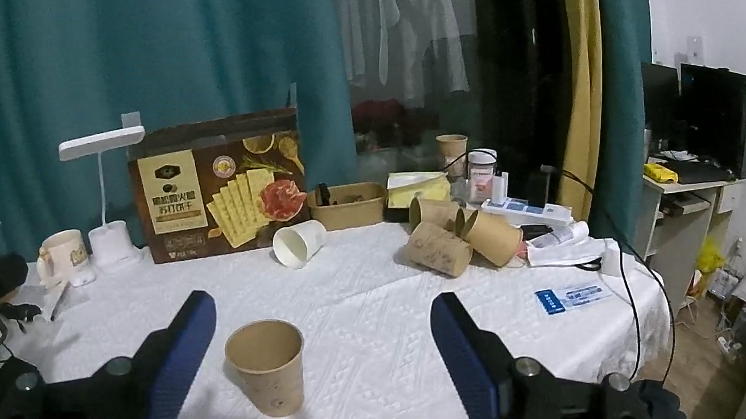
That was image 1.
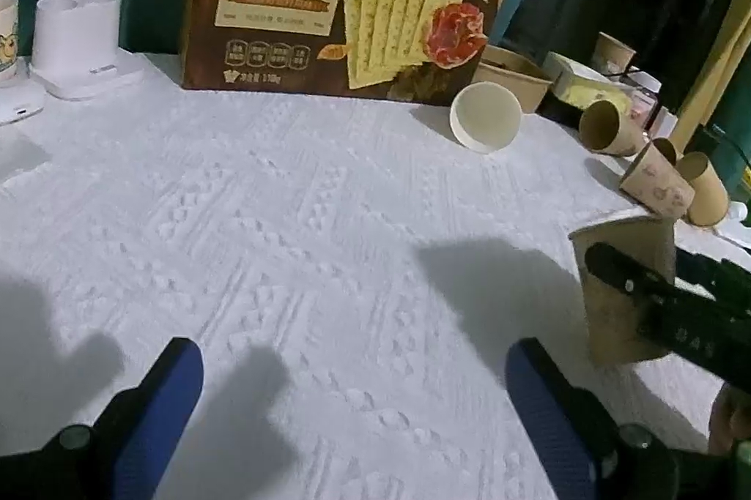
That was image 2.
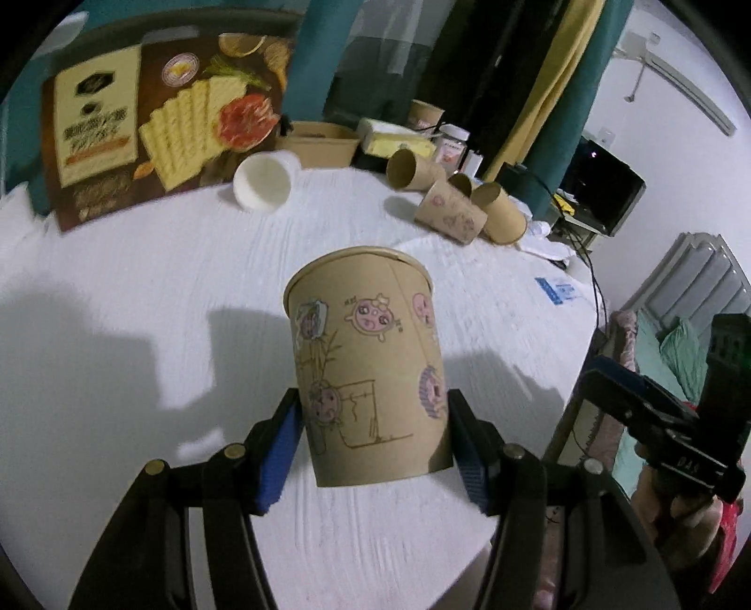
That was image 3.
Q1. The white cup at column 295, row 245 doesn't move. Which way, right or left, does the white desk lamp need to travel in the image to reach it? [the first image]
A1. Right.

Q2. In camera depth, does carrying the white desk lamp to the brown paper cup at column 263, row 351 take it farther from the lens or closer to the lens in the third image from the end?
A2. Closer.

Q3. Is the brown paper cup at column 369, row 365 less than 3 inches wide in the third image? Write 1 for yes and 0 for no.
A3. 1

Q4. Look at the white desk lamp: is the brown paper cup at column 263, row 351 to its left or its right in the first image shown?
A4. Right.

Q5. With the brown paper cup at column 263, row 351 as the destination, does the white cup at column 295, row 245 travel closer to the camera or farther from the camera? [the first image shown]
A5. Closer.

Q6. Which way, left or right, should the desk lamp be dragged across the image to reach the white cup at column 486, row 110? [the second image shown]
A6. Right.

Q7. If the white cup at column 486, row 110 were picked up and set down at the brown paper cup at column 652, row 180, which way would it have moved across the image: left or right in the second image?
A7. Right.

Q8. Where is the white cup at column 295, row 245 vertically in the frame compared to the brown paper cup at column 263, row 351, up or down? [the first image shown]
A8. Up.

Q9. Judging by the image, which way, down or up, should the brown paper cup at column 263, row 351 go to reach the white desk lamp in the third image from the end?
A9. Up.

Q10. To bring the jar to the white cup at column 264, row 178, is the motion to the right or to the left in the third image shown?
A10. Left.

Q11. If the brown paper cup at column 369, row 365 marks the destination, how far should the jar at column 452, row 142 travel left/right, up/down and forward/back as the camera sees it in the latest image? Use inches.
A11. 6.8 inches to the left; 15.5 inches down; 16.7 inches back.

